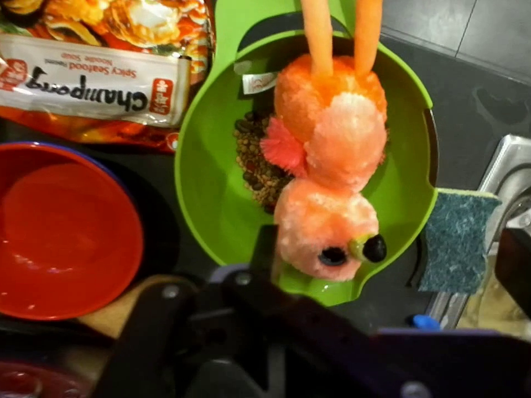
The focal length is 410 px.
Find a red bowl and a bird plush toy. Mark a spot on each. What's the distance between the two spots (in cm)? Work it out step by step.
Red bowl: pixel (53, 235), depth ≈ 33.2 cm
Bird plush toy: pixel (327, 133), depth ≈ 25.0 cm
Gap across the image ≈ 23.2 cm
Depth gap = 33.2 - 25.0 = 8.2 cm
Straight-line distance = sqrt(gap across the image^2 + depth gap^2) = sqrt(23.2^2 + 8.2^2) = 24.6 cm
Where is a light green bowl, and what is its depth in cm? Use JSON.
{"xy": [225, 217], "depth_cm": 33.2}
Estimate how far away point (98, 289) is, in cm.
31.8
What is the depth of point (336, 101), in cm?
24.6
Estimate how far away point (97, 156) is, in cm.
32.6
